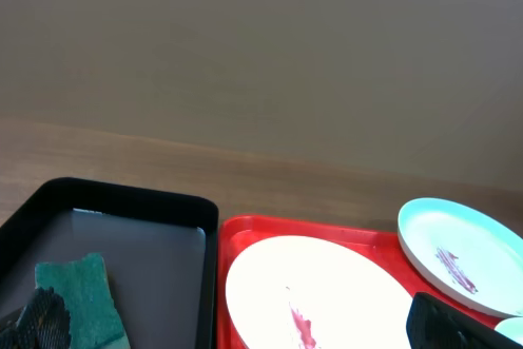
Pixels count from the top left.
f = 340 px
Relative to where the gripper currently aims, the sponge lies 92 mm to the left and 124 mm down.
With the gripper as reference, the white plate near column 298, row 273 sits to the right.
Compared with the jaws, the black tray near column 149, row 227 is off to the left.
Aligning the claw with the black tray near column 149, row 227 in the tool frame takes 99 mm to the left and 134 mm down.
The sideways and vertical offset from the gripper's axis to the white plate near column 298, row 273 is 64 mm to the right and 162 mm down.
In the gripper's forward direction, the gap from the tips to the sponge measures 88 mm.
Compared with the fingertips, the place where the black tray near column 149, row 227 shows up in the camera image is higher.
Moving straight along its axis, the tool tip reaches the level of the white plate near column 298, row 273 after 212 mm.
